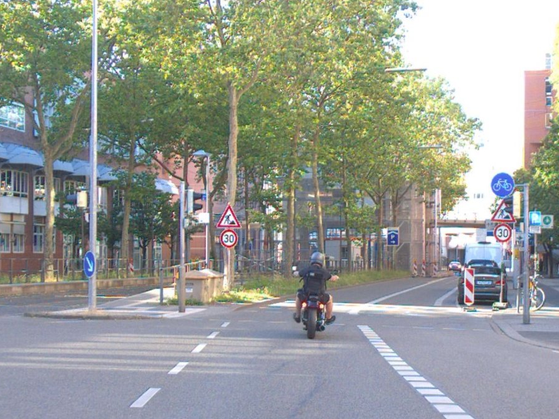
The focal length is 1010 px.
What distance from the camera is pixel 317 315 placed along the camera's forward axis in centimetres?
1845

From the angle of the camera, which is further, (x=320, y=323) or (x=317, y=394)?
(x=320, y=323)

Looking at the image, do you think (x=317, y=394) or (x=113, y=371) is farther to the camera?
(x=113, y=371)

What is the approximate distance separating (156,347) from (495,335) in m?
7.74

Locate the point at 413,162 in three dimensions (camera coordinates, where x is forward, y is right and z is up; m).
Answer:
(79.11, 10.47, 3.47)

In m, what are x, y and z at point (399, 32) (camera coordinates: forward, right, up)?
(48.52, 5.77, 8.03)

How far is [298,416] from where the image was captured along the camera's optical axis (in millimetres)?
9202

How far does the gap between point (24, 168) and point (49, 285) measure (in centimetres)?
3587

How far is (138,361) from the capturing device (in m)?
14.4

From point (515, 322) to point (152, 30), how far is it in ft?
51.1

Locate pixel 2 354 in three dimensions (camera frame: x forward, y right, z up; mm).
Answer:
(15212, -4132, -2065)

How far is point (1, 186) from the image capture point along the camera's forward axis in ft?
241

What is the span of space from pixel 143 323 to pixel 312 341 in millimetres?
5029

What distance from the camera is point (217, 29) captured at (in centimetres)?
3503

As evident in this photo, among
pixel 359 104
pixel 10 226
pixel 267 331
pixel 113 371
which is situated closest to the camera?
pixel 113 371

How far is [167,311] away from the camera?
2675 cm

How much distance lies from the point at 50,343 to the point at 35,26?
21513mm

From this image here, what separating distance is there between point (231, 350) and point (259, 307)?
1336 centimetres

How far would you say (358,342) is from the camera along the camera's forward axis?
17.9 meters

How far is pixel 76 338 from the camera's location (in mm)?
18037

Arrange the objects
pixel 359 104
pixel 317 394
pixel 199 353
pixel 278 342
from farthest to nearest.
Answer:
pixel 359 104
pixel 278 342
pixel 199 353
pixel 317 394

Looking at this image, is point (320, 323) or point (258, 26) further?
point (258, 26)

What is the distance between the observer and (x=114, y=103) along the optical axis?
53706 mm
